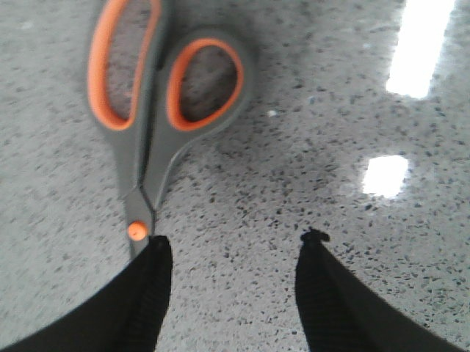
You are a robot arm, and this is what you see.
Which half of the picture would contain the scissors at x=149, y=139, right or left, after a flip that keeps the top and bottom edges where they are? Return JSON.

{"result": "right"}

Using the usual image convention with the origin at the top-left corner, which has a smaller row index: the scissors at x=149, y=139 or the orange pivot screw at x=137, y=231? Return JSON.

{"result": "the scissors"}

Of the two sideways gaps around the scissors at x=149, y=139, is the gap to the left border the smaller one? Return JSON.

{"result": "yes"}

